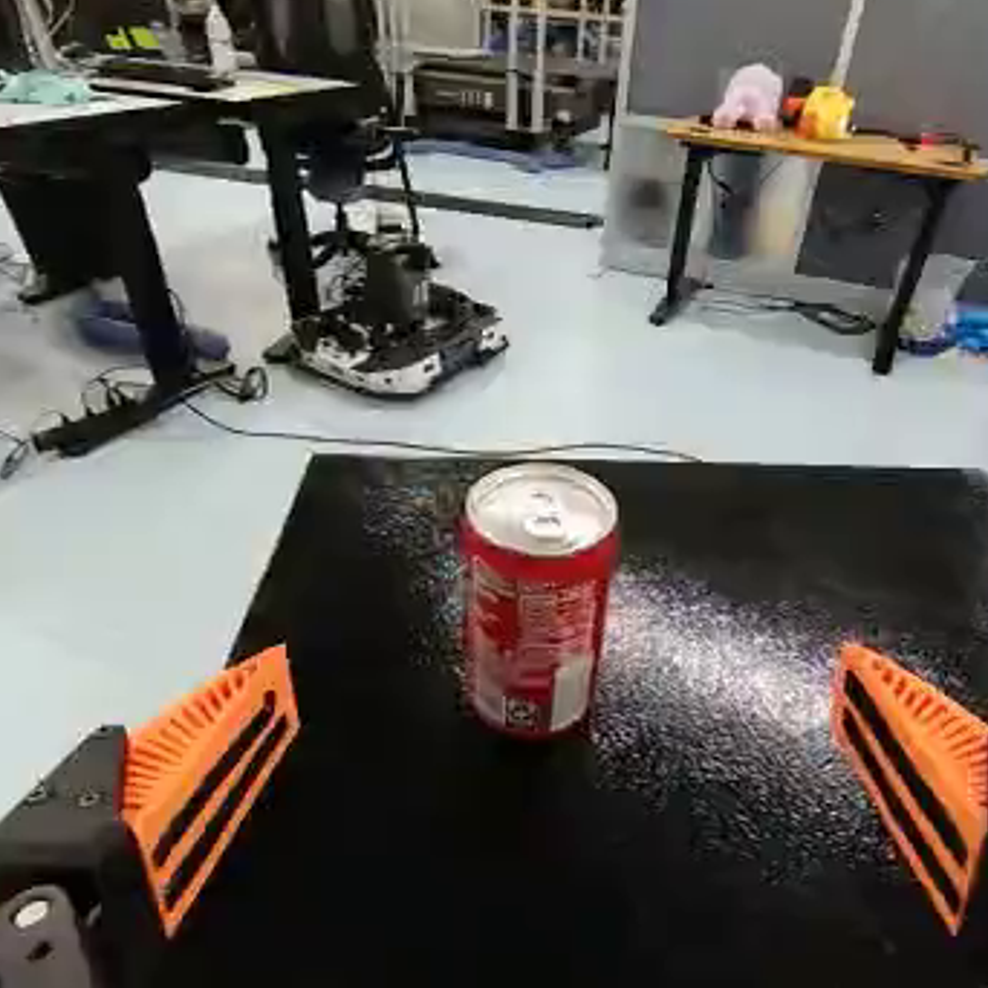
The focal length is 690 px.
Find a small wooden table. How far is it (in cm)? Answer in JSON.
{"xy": [830, 151], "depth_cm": 225.6}
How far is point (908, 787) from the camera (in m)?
0.142
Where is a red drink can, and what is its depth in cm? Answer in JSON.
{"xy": [541, 605], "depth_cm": 25.5}
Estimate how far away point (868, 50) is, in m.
2.550
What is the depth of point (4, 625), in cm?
133.0
